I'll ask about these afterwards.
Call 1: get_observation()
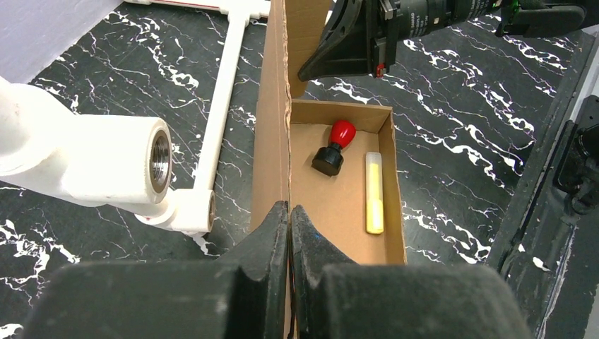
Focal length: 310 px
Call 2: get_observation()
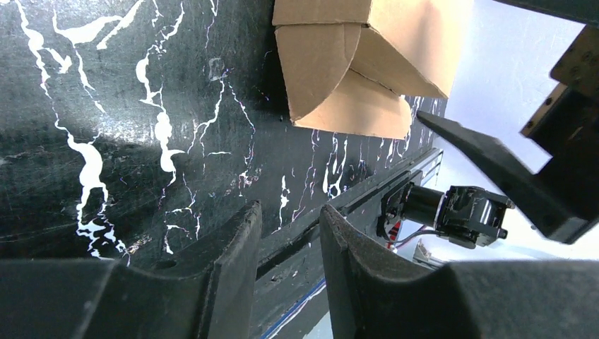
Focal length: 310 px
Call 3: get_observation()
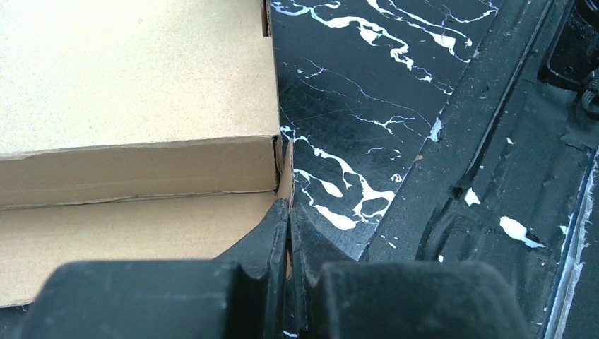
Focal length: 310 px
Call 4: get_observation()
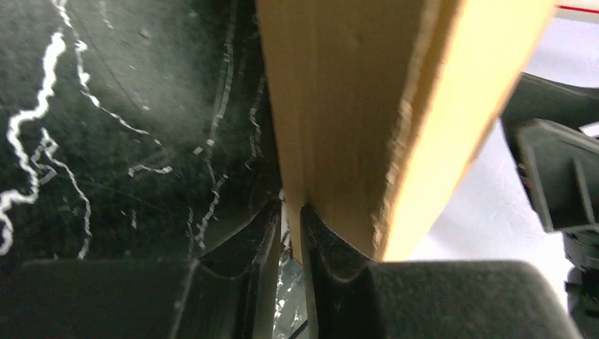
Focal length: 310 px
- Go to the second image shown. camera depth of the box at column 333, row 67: 161mm
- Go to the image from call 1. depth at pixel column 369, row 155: 432mm
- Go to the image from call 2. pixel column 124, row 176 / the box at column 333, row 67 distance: 114mm
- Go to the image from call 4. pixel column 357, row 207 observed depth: 116mm
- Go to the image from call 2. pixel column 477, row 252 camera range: 764mm
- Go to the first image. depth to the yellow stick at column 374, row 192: 409mm
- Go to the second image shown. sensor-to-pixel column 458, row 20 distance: 293mm
